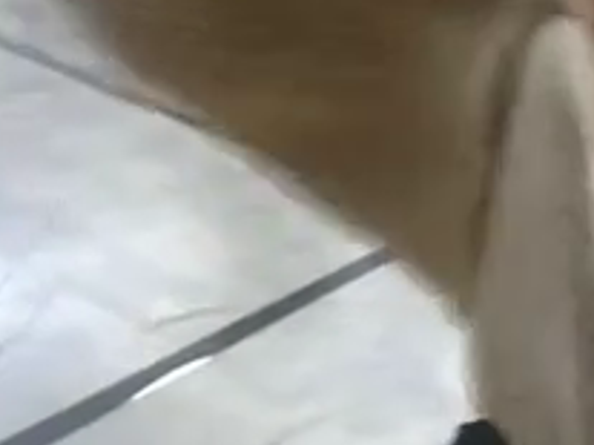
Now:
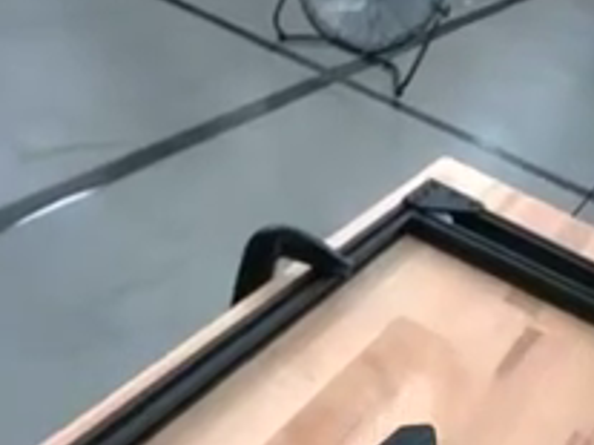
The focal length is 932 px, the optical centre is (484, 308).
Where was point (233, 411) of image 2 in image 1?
out of view
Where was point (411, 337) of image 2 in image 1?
out of view
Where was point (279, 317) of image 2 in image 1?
out of view
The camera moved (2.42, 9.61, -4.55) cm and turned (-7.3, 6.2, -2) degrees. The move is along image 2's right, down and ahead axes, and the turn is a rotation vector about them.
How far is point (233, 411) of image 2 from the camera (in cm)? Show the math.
Same point in image 1: out of view, so can't triangulate
Estimated depth ≈ 61.4 cm
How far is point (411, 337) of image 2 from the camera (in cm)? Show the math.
Same point in image 1: out of view, so can't triangulate
Estimated depth ≈ 74.4 cm
